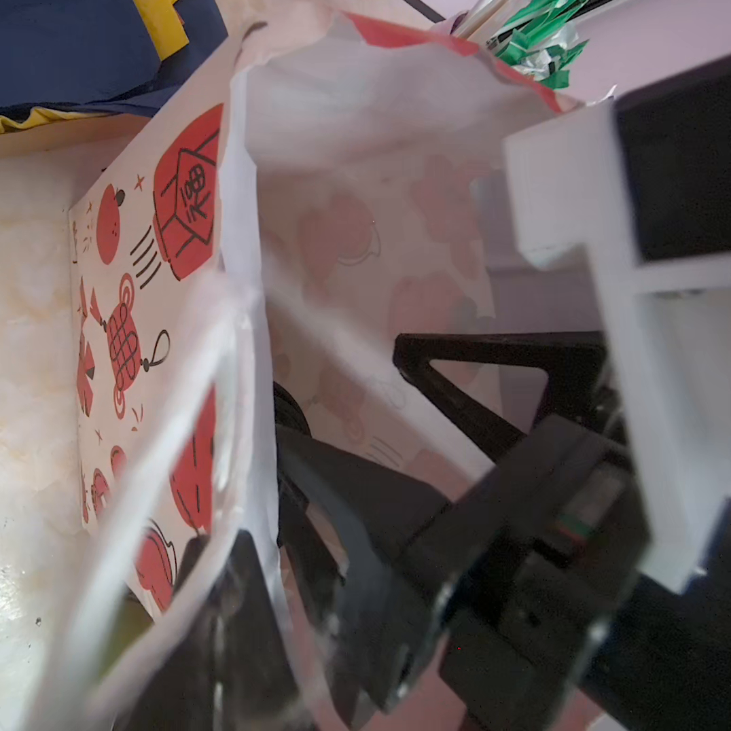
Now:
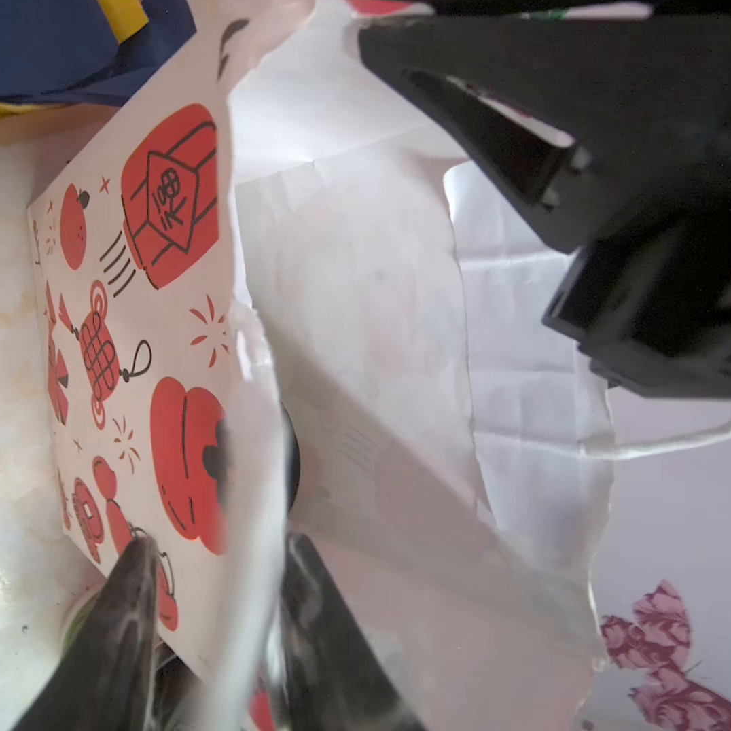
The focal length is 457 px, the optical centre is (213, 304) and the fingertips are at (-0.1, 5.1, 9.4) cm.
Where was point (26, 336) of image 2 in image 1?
[55, 332]
